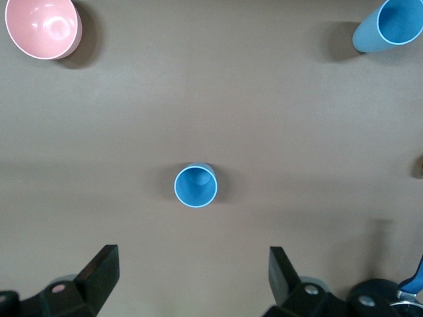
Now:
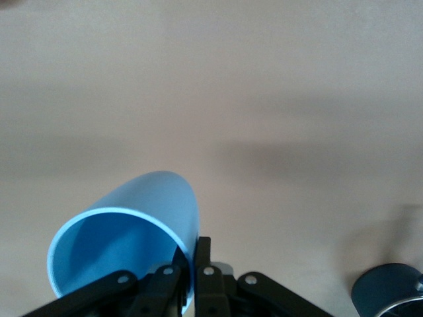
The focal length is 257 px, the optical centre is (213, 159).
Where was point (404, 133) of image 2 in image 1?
[363, 157]
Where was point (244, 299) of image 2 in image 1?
on the gripper
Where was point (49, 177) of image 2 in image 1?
[85, 191]
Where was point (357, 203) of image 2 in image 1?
[335, 217]
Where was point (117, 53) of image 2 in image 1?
[150, 98]
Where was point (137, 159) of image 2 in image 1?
[157, 176]
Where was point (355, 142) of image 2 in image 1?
[326, 164]
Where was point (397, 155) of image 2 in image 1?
[361, 175]
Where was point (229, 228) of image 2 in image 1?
[229, 240]
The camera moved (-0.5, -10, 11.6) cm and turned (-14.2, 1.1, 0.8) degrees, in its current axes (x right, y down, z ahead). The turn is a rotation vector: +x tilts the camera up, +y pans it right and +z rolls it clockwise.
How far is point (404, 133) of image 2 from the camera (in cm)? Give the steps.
In image 1: (363, 157)
Lens distortion: small
With the camera's turn undone = (363, 157) rotated by (14.2, -1.1, -0.8) degrees = (361, 90)
Parallax in x = 361 − 404 = -43 px
Pixels from centre = 361 − 213 = 148 px
Depth = (focal length × move right − pixels from centre × move ahead) / parallax = (257 × (-0.5) − 148 × 11.6) / (-43) = (-128.5 − 1716.8) / (-43) = -1845.3 / (-43) = 42.9 cm
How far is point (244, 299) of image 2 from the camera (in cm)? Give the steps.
In image 1: it moves with the camera, so can't triangulate
Depth by eye ≈ 10.5 cm
